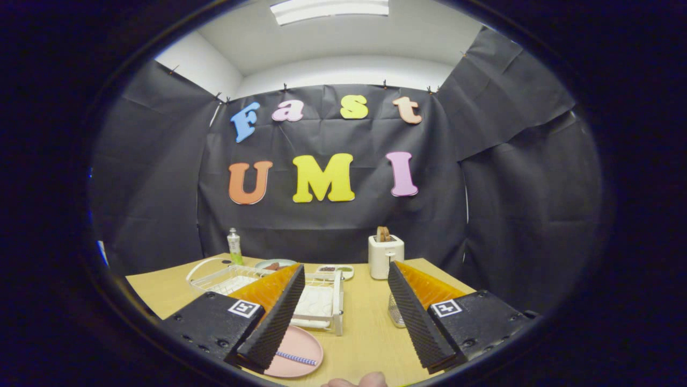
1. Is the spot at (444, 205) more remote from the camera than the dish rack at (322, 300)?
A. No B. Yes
B
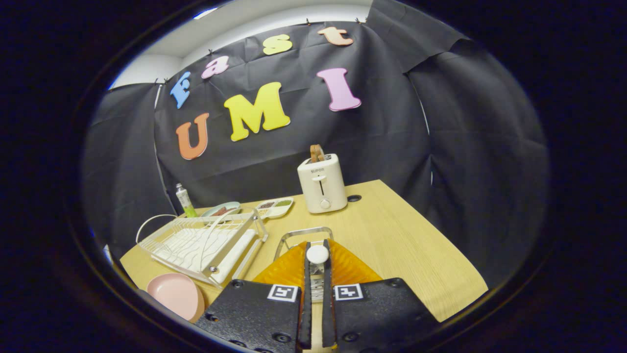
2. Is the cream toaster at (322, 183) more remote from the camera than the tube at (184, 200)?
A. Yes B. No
B
